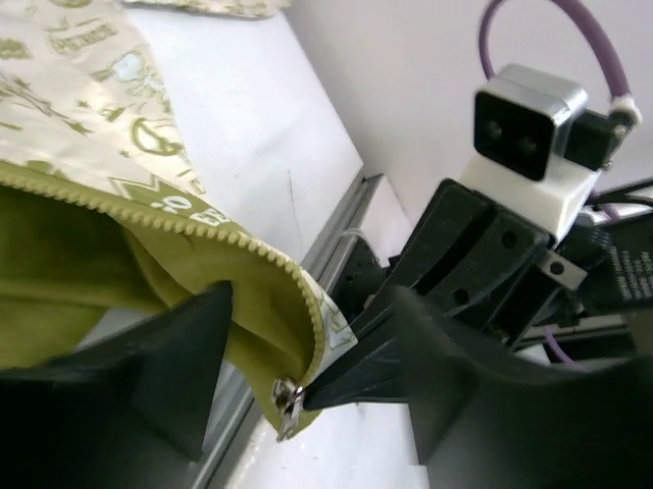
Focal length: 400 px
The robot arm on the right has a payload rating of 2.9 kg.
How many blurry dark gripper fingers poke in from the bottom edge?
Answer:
Two
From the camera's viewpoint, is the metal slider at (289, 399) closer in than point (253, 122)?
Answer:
yes
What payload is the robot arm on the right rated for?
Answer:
The robot arm on the right is rated for a payload of 2.9 kg.
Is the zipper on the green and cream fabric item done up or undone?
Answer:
Undone
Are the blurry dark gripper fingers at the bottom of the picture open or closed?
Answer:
Open
